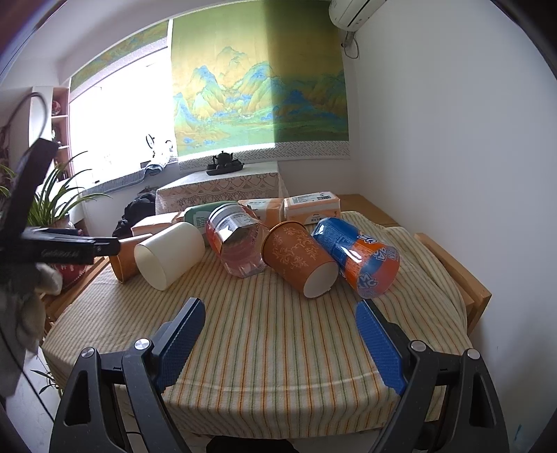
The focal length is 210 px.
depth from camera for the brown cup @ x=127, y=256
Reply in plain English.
The brown cup @ x=127, y=256 sits about 0.276 m away.
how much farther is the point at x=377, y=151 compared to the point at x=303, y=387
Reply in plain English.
Depth difference is 1.179 m.
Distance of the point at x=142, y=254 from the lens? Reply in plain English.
Depth: 0.254 m.
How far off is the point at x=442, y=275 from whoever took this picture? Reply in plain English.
It's roughly 0.264 m from the lens.
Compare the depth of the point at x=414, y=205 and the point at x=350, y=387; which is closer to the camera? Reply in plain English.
The point at x=350, y=387 is nearer the lens.
